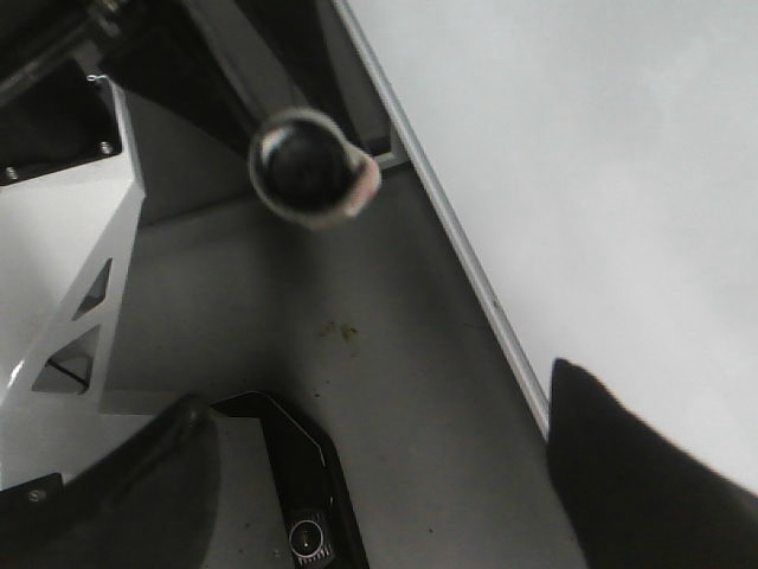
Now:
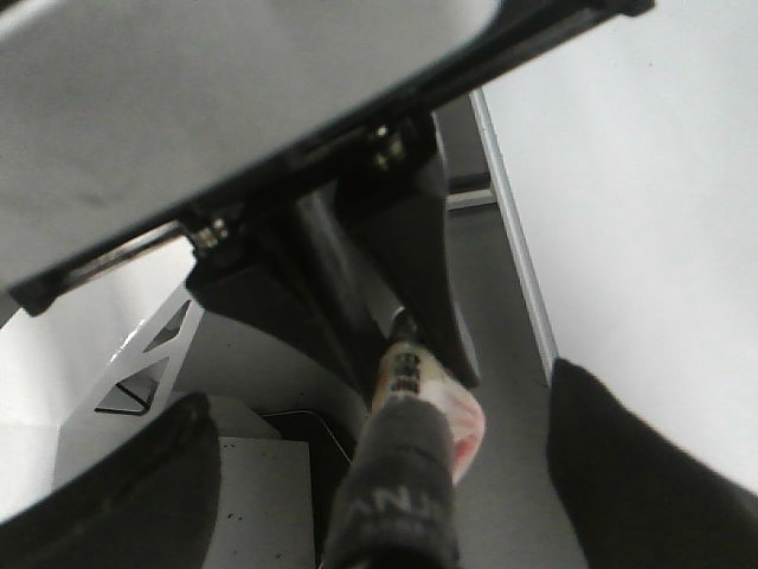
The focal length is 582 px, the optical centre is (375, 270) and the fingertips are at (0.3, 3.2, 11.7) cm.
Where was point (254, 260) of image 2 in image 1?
[156, 22]
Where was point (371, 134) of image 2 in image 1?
out of view
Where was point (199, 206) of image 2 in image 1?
out of view
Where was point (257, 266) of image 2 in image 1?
[161, 26]
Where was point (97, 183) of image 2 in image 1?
out of view
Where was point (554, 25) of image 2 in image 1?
out of view
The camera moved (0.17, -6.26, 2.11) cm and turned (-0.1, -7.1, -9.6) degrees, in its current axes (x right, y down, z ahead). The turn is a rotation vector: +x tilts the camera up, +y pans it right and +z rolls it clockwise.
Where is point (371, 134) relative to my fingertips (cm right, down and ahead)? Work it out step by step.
Same point in image 1: out of view, so can't triangulate
Depth ≈ 12.1 cm
Right of the camera = (x - centre x) * depth / focal length = (371 - 375) * 12.1 / 582 = -0.1 cm
Down from the camera = (y - centre y) * depth / focal length = (134 - 270) * 12.1 / 582 = -2.8 cm
From the fingertips = (right, down, depth) - fingertips = (-0.1, -2.8, 12.1) - (0.3, 3.2, 11.7) = (-0.4, -6.0, 0.4) cm
Between the fingers? no
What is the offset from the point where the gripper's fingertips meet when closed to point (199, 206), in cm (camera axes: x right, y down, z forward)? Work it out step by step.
Same point in image 1: out of view, so can't triangulate
Depth ≈ 12.2 cm
Right of the camera = (x - centre x) * depth / focal length = (199 - 375) * 12.2 / 582 = -3.7 cm
Down from the camera = (y - centre y) * depth / focal length = (206 - 270) * 12.2 / 582 = -1.3 cm
From the fingertips = (right, down, depth) - fingertips = (-3.7, -1.3, 12.2) - (0.3, 3.2, 11.7) = (-4.0, -4.5, 0.5) cm
Between the fingers? no
